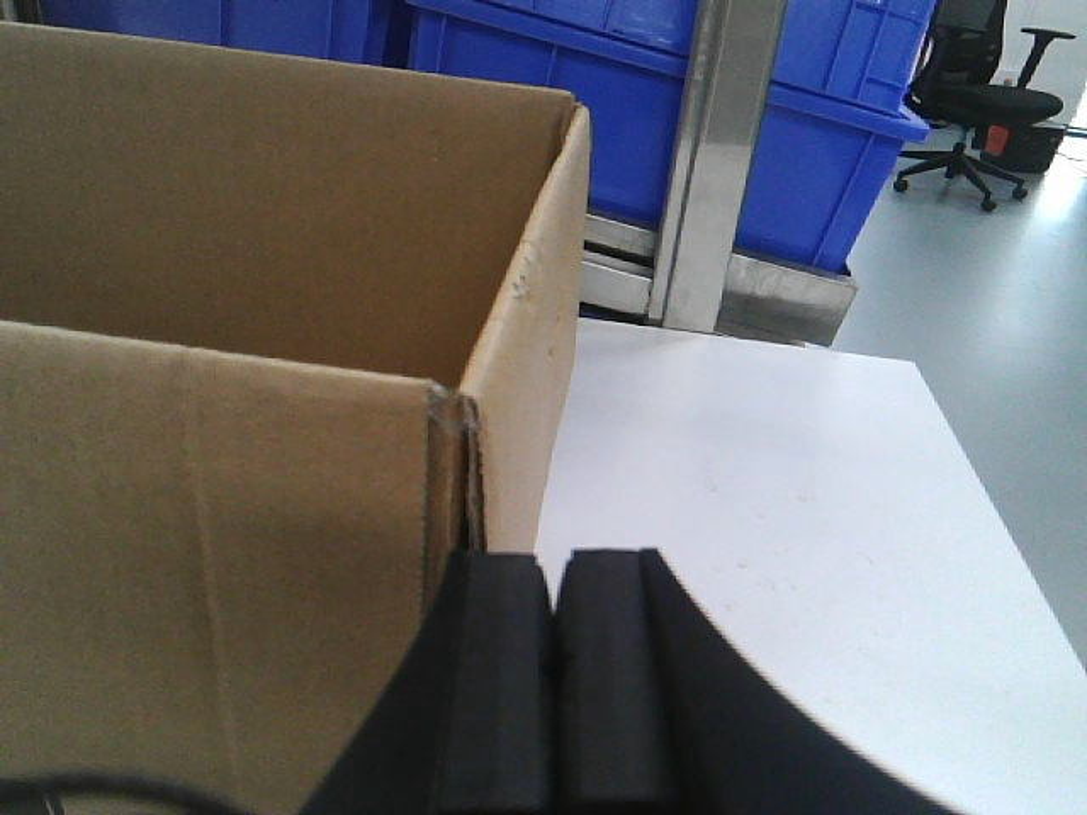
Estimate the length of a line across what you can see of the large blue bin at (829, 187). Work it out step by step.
Actual size ~ 15.1 cm
Opposite edges: (811, 264), (850, 104)
Apparent size = sqrt((850 - 811)**2 + (264 - 104)**2) = 165 px
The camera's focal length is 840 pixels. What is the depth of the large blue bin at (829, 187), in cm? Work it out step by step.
Distance = focal length * actual size / apparent size = 840 * 15.1 / 165 = 76.9 cm
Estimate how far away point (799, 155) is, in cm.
76.1
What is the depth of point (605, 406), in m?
0.650
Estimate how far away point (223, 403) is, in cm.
16.6
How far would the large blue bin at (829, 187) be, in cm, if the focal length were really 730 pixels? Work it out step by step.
Distance = focal length * actual size / apparent size = 730 * 15.1 / 165 = 66.8 cm
